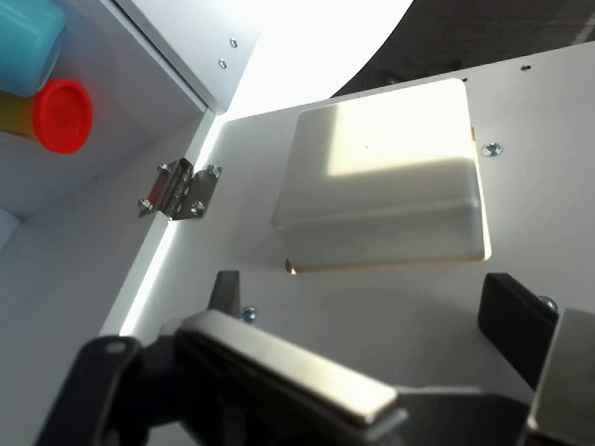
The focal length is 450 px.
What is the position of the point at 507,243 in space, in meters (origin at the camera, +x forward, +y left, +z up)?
(0.178, -0.081, -0.008)

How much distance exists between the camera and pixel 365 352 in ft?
0.549

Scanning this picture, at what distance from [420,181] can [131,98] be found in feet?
0.776

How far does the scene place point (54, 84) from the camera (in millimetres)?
293

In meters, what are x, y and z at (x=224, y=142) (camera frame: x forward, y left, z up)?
(0.313, 0.051, 0.056)

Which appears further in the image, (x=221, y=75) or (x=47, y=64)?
(x=221, y=75)

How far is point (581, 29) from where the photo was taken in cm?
130.5

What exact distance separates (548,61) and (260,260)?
178 millimetres

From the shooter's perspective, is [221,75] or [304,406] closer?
[304,406]

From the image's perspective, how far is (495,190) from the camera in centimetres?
19.8

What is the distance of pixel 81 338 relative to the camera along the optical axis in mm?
222

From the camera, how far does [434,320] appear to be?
0.165 metres

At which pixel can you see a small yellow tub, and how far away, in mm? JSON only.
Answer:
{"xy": [40, 118], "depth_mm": 291}

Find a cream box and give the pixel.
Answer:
[374, 180]

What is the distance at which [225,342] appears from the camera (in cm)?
9.8

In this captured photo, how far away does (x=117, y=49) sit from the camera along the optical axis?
293 mm

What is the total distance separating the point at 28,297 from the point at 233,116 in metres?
0.197

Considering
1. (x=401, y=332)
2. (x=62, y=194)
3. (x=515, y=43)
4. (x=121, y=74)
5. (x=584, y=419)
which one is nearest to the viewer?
(x=584, y=419)

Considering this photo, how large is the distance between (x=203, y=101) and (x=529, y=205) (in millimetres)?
224
